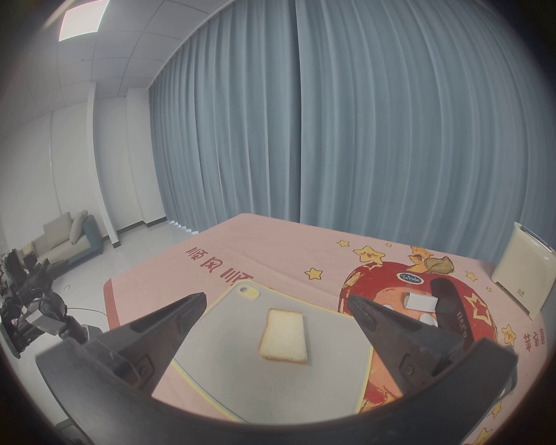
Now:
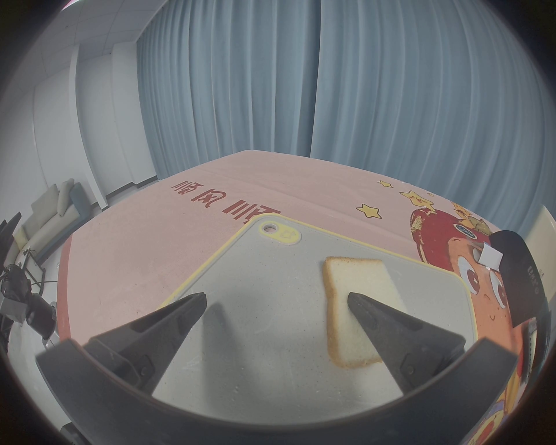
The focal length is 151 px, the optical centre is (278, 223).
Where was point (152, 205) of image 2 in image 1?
[174, 266]
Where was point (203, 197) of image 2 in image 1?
[208, 263]
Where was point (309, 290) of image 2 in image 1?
[255, 323]
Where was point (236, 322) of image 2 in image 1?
[220, 334]
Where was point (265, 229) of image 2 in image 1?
[241, 289]
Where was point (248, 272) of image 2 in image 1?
[229, 313]
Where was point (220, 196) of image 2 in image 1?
[219, 264]
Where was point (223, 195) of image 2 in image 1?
[221, 263]
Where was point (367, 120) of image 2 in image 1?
[347, 172]
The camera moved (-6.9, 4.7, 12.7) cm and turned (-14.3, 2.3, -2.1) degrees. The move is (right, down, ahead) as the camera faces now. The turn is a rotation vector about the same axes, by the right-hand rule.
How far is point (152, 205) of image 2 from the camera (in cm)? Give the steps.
In image 1: (174, 266)
Lens distortion: too large to triangulate
Depth ≈ 20.4 cm
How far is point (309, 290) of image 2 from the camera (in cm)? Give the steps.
In image 1: (255, 323)
Lens distortion: too large to triangulate
Depth ≈ 10.2 cm
